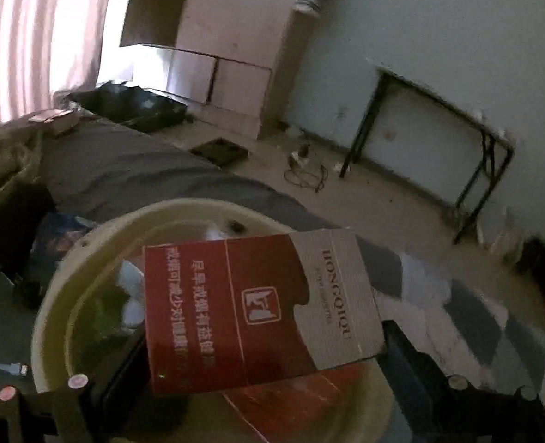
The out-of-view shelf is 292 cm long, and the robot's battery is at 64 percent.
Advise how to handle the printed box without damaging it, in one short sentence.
Grip it gently by its opposite sides so the box isn't crushed.
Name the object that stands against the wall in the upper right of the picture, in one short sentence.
It is a dark-framed stand or table with thin legs.
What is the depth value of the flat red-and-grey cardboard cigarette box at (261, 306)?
9cm
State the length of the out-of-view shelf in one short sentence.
The out-of-view shelf is 292 cm long.
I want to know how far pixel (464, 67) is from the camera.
132cm
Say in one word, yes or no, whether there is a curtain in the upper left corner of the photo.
Yes
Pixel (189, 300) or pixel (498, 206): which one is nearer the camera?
Pixel (189, 300)
